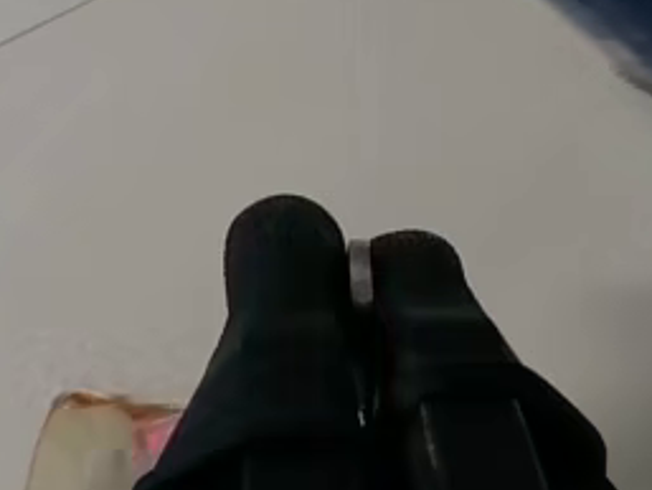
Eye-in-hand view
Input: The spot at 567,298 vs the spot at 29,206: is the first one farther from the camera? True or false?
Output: False.
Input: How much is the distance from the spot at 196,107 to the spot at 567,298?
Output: That's roughly 14.1 cm.
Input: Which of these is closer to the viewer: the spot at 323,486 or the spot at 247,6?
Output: That would be the spot at 323,486.
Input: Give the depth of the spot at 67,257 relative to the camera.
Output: About 29.4 cm from the camera.
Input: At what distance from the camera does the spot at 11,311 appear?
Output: I'd estimate 30.8 cm.
